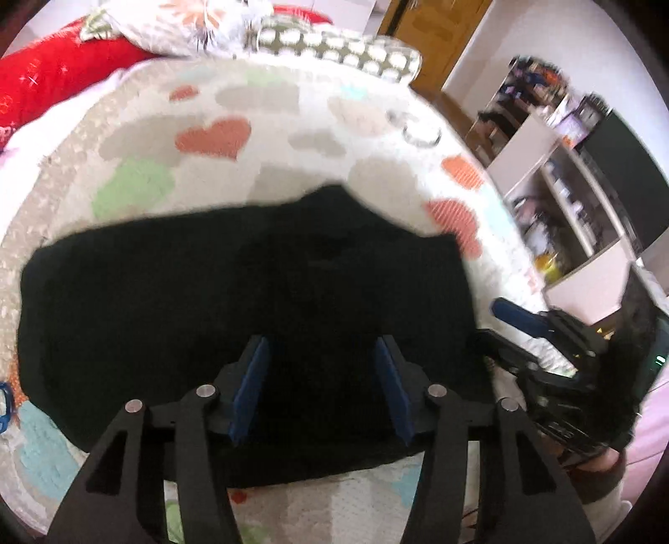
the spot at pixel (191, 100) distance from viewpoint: 269 mm.
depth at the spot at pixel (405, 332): 182 mm.
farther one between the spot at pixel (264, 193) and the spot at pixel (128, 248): The spot at pixel (264, 193).
